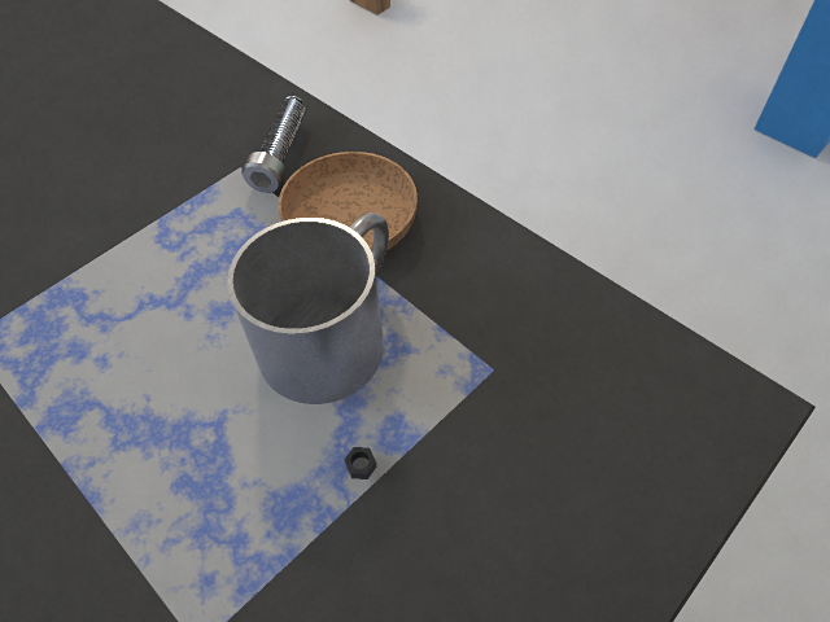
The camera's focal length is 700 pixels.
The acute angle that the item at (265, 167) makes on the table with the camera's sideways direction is 78°.
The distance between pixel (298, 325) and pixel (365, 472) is 114 mm.
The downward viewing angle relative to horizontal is 55°.
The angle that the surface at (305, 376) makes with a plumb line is 0°.
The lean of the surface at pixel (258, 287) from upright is 0°.
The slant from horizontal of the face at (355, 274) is 90°.
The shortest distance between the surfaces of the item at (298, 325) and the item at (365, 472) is 37 mm.
